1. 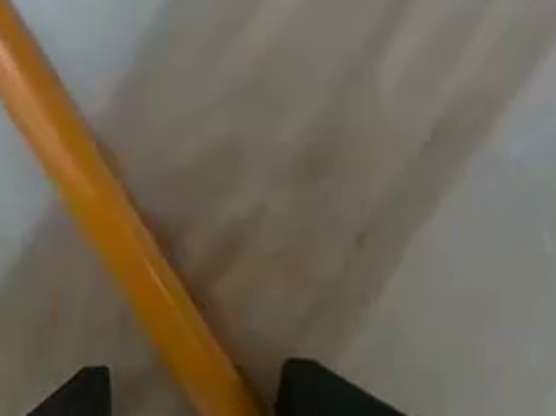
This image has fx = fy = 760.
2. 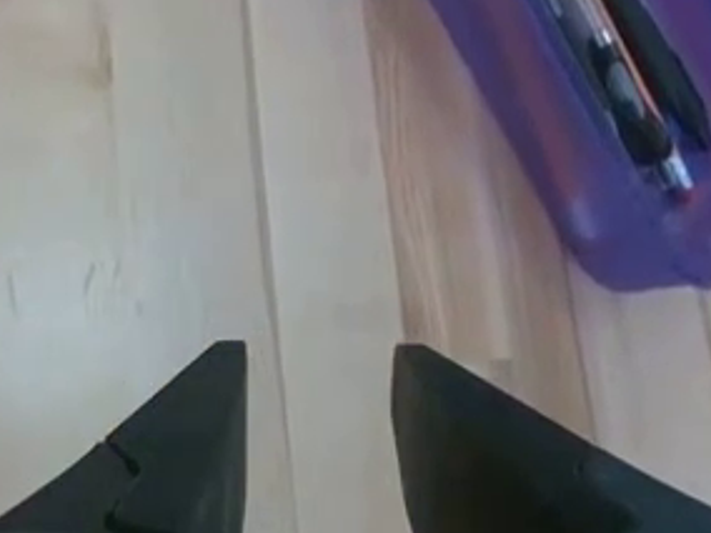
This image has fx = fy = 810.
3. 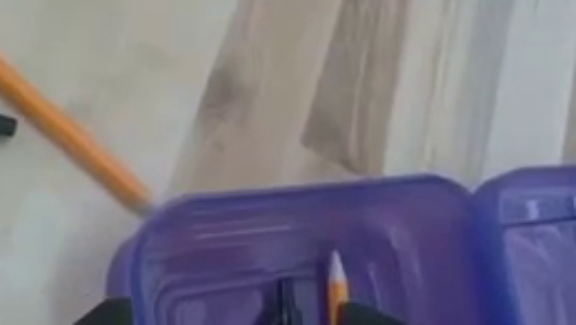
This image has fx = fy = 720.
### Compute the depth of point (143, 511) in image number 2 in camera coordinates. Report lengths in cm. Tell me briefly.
Approximately 6.1 centimeters.

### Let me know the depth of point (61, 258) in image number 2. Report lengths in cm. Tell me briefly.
Somewhere near 18.5 centimeters.

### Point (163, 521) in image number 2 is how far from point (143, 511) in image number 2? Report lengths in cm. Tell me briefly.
Best guess: 0.2 centimeters.

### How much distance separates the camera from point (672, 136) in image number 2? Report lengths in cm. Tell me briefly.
35.1 centimeters or so.

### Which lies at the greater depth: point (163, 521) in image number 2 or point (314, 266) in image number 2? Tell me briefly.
Point (314, 266) in image number 2, by depth.

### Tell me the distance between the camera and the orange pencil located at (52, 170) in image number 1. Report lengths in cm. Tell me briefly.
Approximately 10.1 centimeters.

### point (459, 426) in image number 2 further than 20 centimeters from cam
No

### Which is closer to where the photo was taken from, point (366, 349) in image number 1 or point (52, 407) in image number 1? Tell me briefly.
Point (52, 407) in image number 1.

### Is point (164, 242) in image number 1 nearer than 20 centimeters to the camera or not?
Yes

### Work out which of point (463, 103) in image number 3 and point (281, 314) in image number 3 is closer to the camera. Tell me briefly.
Point (281, 314) in image number 3, by the look of it.

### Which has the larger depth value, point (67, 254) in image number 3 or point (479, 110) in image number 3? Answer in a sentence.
Point (479, 110) in image number 3 is more distant.

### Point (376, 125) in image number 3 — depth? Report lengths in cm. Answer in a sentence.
The depth is 30.8 centimeters.

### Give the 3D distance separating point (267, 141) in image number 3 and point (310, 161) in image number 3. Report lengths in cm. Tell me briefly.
~1.9 centimeters

